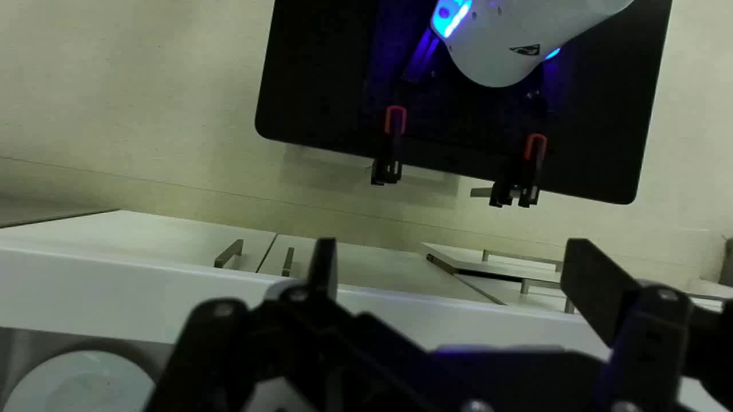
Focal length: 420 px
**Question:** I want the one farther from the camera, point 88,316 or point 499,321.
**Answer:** point 499,321

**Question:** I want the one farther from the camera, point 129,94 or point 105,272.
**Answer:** point 129,94

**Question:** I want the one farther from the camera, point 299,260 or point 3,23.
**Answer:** point 3,23

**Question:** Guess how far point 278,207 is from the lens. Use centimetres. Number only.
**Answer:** 149.8

